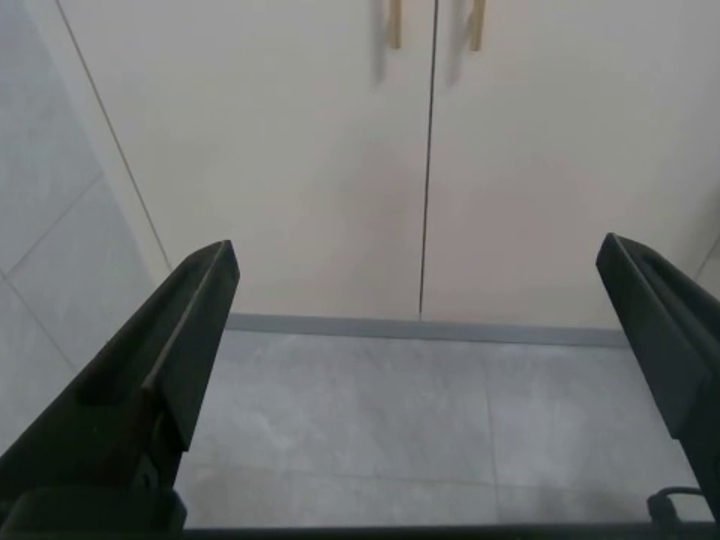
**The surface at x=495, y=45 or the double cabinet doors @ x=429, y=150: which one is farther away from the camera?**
double cabinet doors @ x=429, y=150

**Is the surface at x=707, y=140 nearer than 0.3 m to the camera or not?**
nope

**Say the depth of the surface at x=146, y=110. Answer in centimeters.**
63.2

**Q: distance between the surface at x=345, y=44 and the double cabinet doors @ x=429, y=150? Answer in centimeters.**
16.4

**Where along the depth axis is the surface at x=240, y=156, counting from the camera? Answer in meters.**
0.662

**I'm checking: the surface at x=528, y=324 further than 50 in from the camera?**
nope

